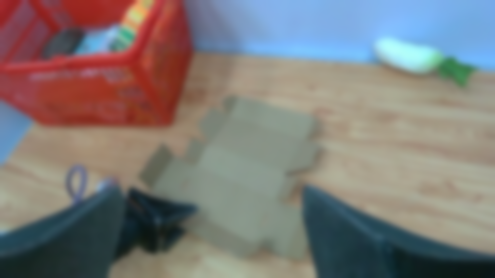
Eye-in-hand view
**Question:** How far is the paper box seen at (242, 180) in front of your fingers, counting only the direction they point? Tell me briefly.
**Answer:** Close to 257 millimetres.

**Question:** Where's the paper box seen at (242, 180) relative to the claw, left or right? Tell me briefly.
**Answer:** Right, that's it.

